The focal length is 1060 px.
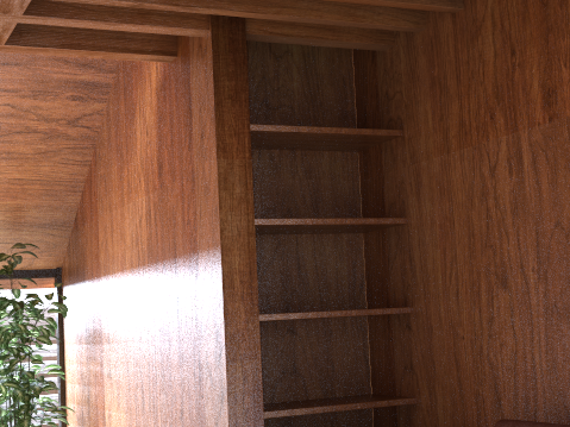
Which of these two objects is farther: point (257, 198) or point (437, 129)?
point (257, 198)

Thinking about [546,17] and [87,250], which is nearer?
[546,17]

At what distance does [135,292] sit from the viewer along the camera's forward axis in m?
5.25

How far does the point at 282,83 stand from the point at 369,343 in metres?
1.24

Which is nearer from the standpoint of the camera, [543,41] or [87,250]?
[543,41]

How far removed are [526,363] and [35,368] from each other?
3549 mm

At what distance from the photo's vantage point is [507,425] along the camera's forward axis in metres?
3.44

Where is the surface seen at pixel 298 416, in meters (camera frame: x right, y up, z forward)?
(0.06, -0.89, 4.61)

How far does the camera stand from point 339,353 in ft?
15.5

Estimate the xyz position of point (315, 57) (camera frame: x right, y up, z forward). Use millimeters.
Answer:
(144, 714, 4848)

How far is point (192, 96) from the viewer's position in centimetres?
443

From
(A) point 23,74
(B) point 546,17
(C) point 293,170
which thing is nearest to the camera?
(B) point 546,17

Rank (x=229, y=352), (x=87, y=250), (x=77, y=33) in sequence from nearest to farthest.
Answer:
1. (x=229, y=352)
2. (x=77, y=33)
3. (x=87, y=250)

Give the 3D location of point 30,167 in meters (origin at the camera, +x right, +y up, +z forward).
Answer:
(-1.42, 0.26, 6.01)

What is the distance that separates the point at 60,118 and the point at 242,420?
2369 millimetres

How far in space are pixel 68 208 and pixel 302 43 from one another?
2455 mm

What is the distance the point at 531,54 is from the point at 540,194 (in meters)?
0.50

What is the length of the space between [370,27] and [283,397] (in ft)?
5.33

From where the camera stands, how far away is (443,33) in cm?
419

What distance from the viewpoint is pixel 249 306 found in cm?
413

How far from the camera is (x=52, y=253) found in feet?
22.0

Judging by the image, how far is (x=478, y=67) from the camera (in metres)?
3.96

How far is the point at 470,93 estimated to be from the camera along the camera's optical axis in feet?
13.2
